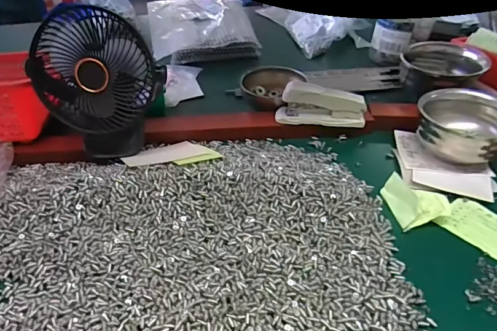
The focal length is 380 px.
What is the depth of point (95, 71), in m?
0.46
